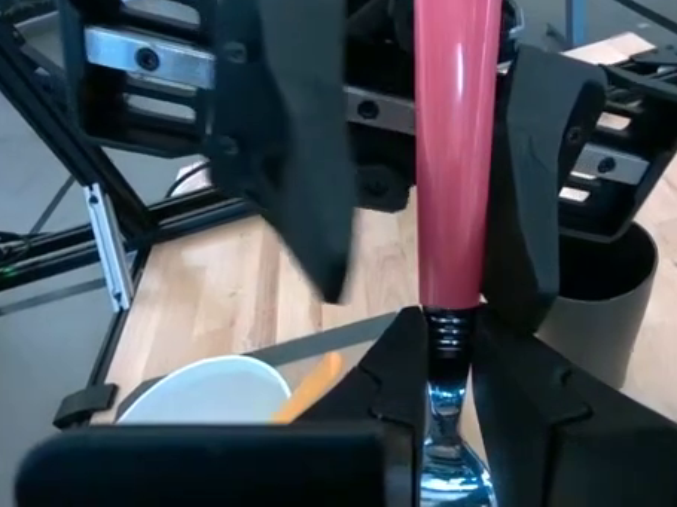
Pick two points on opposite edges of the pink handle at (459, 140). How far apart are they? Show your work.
Real span ≈ 1.4 cm
Edges: (417, 140), (490, 140)
Span in the image = 490 − 417 = 73 px
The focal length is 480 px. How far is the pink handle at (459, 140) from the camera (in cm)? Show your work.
Distance = focal length × real span ÷ span in the image = 480 × 1.4 ÷ 73 = 9.2 cm
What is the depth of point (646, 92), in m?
0.14
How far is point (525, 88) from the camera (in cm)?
12.2
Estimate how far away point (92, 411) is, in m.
0.45
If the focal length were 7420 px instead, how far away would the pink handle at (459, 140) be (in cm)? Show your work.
Distance = focal length × real span ÷ span in the image = 7420 × 1.4 ÷ 73 = 142.3 cm
